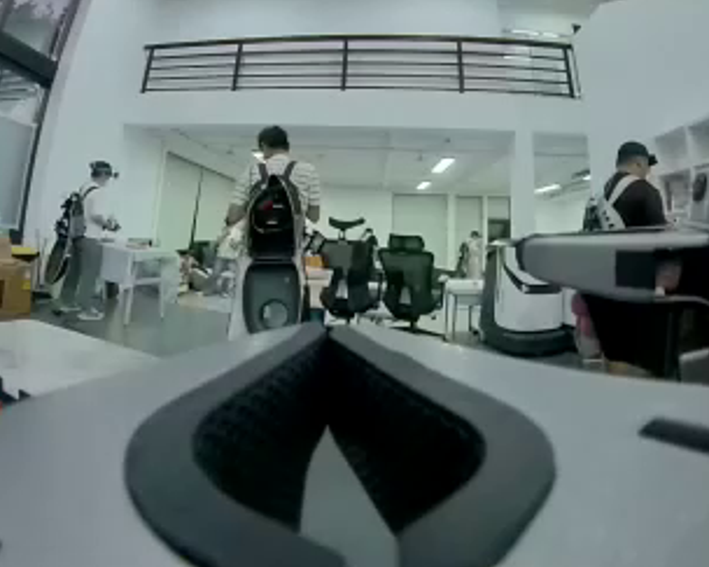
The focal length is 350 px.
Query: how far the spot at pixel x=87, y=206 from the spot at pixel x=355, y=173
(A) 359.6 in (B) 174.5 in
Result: (B)
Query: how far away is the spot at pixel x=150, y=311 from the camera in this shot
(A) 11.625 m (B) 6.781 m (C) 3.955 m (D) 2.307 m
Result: (C)
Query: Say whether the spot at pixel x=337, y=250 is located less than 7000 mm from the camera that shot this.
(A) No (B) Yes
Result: (B)
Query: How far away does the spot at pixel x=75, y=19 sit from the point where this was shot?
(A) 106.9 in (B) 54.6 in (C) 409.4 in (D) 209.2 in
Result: (A)
